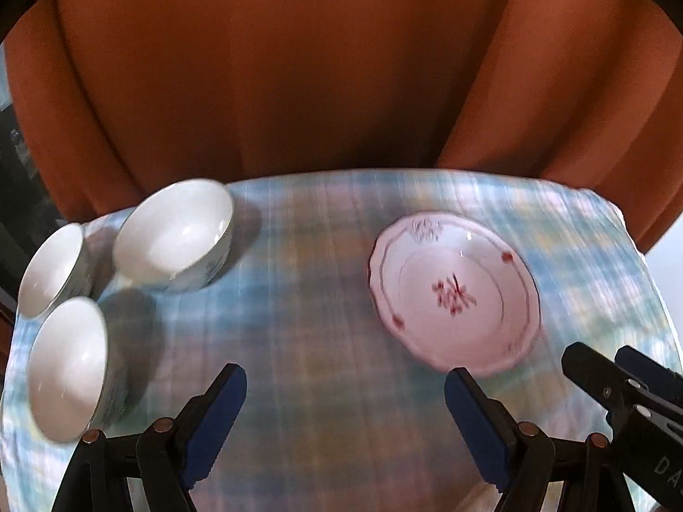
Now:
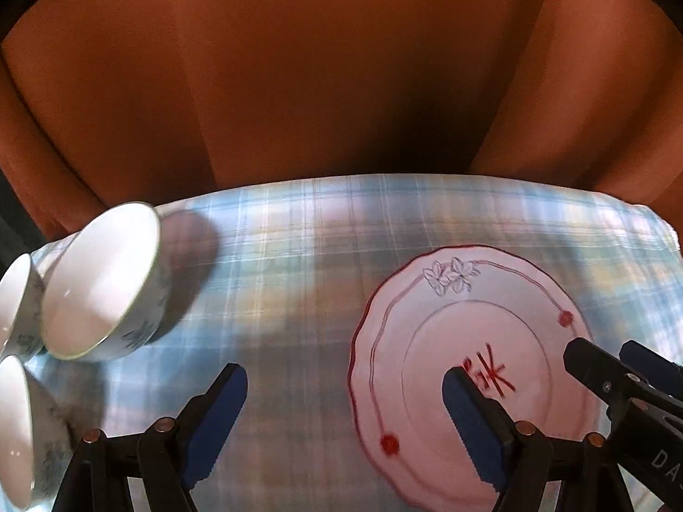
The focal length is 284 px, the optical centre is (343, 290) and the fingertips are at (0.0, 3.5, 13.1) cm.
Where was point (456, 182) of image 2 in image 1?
[425, 175]
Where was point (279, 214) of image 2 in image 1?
[301, 196]
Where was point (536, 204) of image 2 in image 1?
[487, 190]
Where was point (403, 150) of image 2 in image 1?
[387, 150]
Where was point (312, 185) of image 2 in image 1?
[323, 176]
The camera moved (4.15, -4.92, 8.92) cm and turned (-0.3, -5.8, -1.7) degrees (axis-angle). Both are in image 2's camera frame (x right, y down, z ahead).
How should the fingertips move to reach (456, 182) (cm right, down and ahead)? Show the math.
In image 1: (425, 175)
Lens distortion: too large to triangulate
Depth by eye ≈ 24.6 cm
Right of the camera ≈ 11.0 cm
Down from the camera ≈ -10.5 cm
Offset = (right, down, depth) - fingertips = (11.0, -10.5, 24.6) - (0.0, 3.5, 13.1) = (11.0, -14.0, 11.5) cm
Would the fingertips close on that exact spot? no
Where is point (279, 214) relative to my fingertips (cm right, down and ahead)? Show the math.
In image 1: (301, 196)
Lens distortion: small
Without the rotation = (301, 196) rotated by (0.3, 5.8, 1.7) degrees = (333, 194)
Parallax in x = 333 - 279 = 54 px
Pixels from centre = 333 - 343 = -10 px
Depth = (focal length · move right - pixels from centre · move ahead) / parallax = (284 · 4.15 - (-10) · 8.92) / 54 = (1178.6 - (-89.2)) / 54 = 1267.8 / 54 = 23.5 cm
Right of the camera ≈ -5.5 cm
Down from the camera ≈ -6.6 cm
Offset = (right, down, depth) - fingertips = (-5.5, -6.6, 23.5) - (0.0, 3.5, 13.1) = (-5.5, -10.1, 10.4) cm
Would the fingertips close on that exact spot? no
